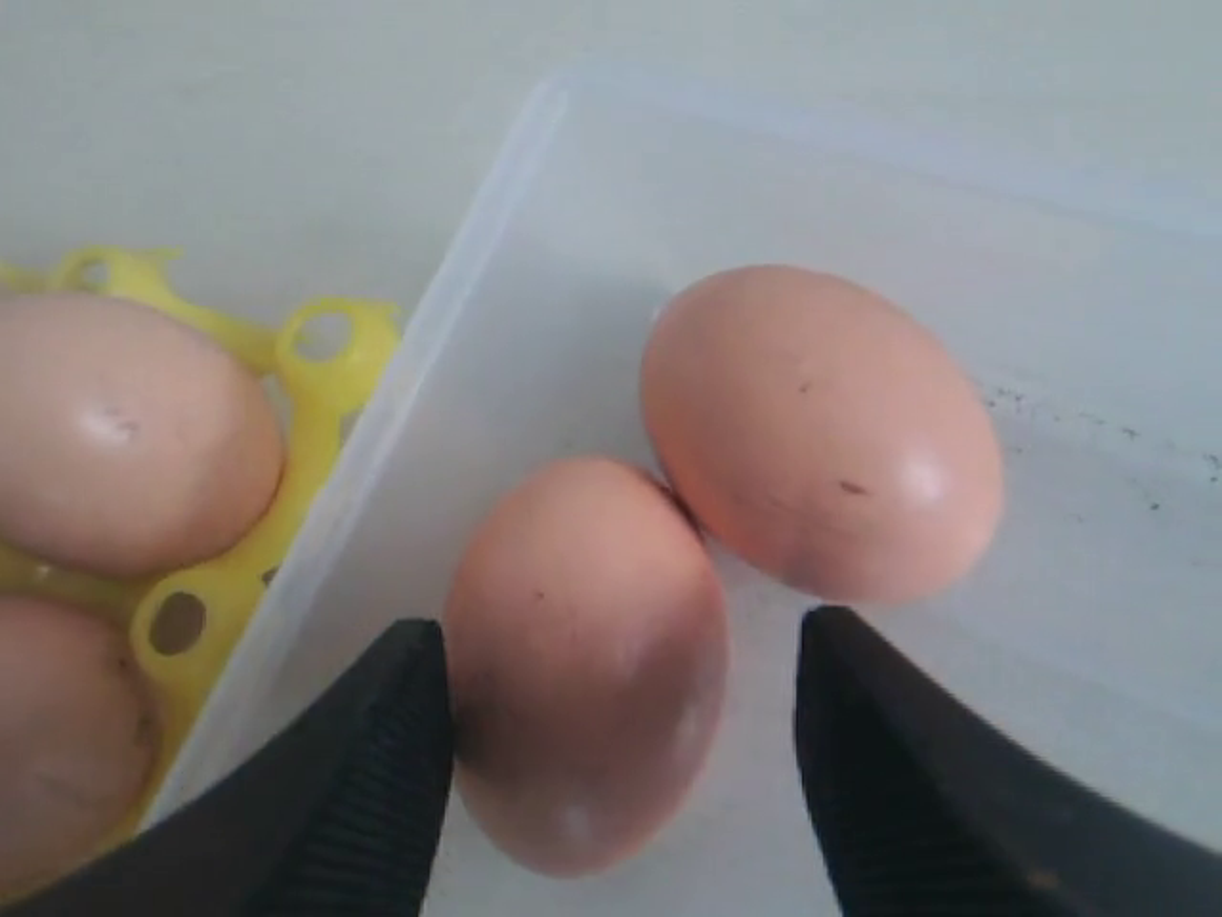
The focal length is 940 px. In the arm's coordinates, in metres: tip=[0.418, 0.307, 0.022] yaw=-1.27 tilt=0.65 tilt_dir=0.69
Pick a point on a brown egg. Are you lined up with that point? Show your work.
Brown egg: at (587, 648)
Where the gripper would land if lowered vertically: (620, 685)
Error right in the picture ≈ -0.004 m
Error up in the picture ≈ 0.004 m
Picture right, in the arm's axes = (cos(yaw), sin(yaw)) = (cos(-1.27), sin(-1.27)) = (0.296, -0.955)
Picture up, in the arm's axes = (-sin(yaw), cos(yaw)) = (0.955, 0.296)
Move = error right × picture right + error up × picture up = -0.004 × (0.296, -0.955) + 0.004 × (0.955, 0.296) = (0.003, 0.005) m
New position = tip + move = (0.418, 0.307) + (0.003, 0.005) = (0.421, 0.312) m
Length of the move = √(0.003² + 0.005²) = 0.006 m
Lined up (within 0.02 m)? 0.006 < 0.02, so yes
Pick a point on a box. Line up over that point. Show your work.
Box: at (1072, 287)
Where the gripper would land if lowered vertically: (620, 685)
Error right in the picture ≈ 0.068 m
Error up in the picture ≈ 0.067 m
Picture right, in the arm's axes = (cos(yaw), sin(yaw)) = (cos(-1.27), sin(-1.27)) = (0.296, -0.955)
Picture up, in the arm's axes = (-sin(yaw), cos(yaw)) = (0.955, 0.296)
Move = error right × picture right + error up × picture up = 0.068 × (0.296, -0.955) + 0.067 × (0.955, 0.296) = (0.084, -0.045) m
New position = tip + move = (0.418, 0.307) + (0.084, -0.045) = (0.502, 0.262) m
Length of the move = √(0.084² + (-0.045)²) = 0.095 m
Lined up already (within 0.02 m)? 0.095 ≥ 0.02, so no
